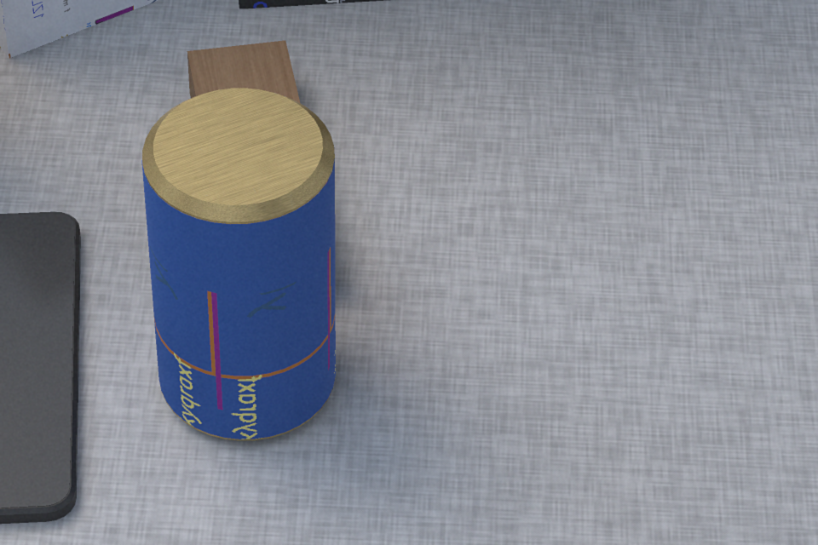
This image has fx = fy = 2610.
1. Is the spot at pixel x=498, y=97 or is the spot at pixel x=231, y=120 the farther one from the camera?
The spot at pixel x=498, y=97
2. Let me know the depth of the can seen at x=242, y=261. In m, please. Round it.
0.89 metres
3. I'm trying to figure out if the spot at pixel x=143, y=253 or the spot at pixel x=164, y=216 is closer to the camera. Which?
The spot at pixel x=164, y=216
4. Please give distance of the spot at pixel x=575, y=329 from the can seen at x=242, y=261. In m, please. Round it.
0.17 metres
5. For this image, determine the depth of the spot at pixel x=398, y=476. In m, please. Round it.
0.95 metres
6. Say how far the spot at pixel x=231, y=120 is from the spot at pixel x=498, y=97. In m, please. Round it.
0.22 metres
7. Range to the spot at pixel x=575, y=329? In m, please. Round it.
1.00 metres
